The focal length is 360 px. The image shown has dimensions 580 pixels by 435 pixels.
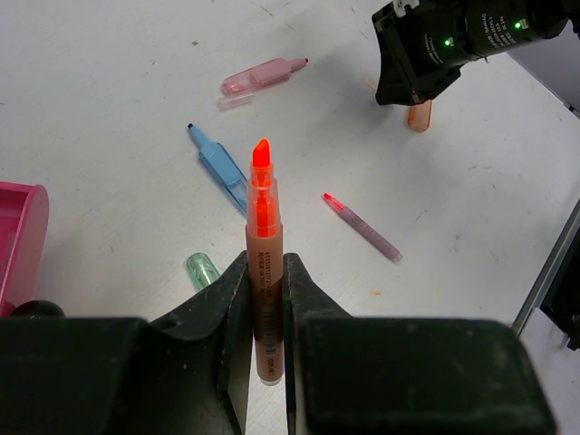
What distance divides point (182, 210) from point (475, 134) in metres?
0.393

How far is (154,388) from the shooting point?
0.145 ft

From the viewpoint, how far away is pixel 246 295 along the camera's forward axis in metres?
0.109

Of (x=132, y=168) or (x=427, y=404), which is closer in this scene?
(x=427, y=404)

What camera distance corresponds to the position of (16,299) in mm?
214

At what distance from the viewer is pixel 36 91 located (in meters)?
0.341

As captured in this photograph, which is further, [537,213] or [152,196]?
[537,213]

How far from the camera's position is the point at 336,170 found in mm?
399

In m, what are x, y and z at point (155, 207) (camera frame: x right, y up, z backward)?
(-0.121, 0.013, -0.335)

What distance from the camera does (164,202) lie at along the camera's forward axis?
1.111ft

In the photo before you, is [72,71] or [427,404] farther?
[72,71]

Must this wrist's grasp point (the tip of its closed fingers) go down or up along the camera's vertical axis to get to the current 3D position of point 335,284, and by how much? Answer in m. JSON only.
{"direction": "down", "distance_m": 0.047}

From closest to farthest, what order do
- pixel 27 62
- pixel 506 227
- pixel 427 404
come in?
pixel 427 404
pixel 27 62
pixel 506 227

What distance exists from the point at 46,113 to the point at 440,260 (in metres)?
0.433

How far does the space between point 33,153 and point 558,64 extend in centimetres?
73.3

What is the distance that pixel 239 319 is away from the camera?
0.306 feet

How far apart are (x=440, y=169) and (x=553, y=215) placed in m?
0.171

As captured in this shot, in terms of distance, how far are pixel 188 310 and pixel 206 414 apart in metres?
0.026

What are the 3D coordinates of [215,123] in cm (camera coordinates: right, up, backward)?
(-7.3, 10.4, -37.9)

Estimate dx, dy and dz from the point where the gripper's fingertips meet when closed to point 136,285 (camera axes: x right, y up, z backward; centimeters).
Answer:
(-12.3, -3.9, -16.0)

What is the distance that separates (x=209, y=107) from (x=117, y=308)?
8.78 inches

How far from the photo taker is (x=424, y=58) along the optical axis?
1.085 ft

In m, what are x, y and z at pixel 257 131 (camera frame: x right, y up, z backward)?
(-0.028, 0.097, -0.390)

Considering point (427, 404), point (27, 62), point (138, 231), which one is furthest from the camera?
point (27, 62)

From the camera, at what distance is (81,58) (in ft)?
1.195

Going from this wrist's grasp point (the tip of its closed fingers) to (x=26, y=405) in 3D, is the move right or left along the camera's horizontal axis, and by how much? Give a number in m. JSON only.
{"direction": "left", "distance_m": 0.016}

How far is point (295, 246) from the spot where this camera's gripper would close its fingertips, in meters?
0.210
